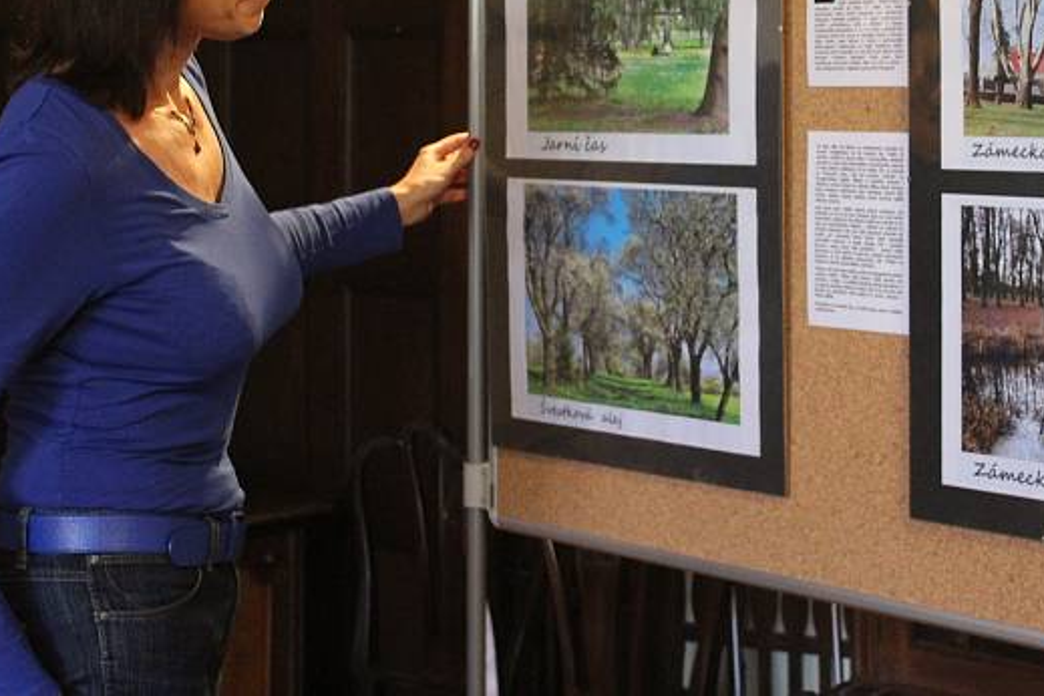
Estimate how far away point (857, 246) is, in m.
1.894
